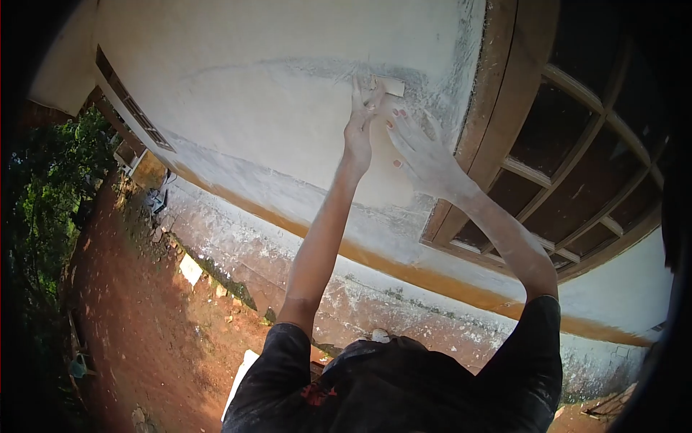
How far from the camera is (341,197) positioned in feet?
1.123

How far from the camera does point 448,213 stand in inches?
23.97

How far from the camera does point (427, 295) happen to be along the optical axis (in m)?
1.497

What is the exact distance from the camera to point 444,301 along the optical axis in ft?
4.738

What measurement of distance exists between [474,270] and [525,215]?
50.1 centimetres

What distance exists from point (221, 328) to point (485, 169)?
2293 mm

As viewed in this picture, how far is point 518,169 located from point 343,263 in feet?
5.006

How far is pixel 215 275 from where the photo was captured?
1.874 metres

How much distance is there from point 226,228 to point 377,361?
6.888ft

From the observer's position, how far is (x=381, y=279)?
1584 millimetres

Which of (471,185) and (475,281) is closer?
(471,185)

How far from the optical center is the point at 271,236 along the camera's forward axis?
1895 millimetres

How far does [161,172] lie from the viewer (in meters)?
2.776

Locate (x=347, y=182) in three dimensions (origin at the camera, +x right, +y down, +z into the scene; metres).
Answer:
(0.005, -0.052, 0.334)

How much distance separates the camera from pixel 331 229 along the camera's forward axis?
1.149 ft

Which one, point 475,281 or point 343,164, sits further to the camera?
point 475,281

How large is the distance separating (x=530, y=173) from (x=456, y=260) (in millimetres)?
607

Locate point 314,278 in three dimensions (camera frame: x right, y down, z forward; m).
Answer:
(-0.049, 0.102, 0.359)

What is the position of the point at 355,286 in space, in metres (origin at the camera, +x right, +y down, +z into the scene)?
(0.087, 0.519, 1.604)

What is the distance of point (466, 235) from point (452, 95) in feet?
1.745
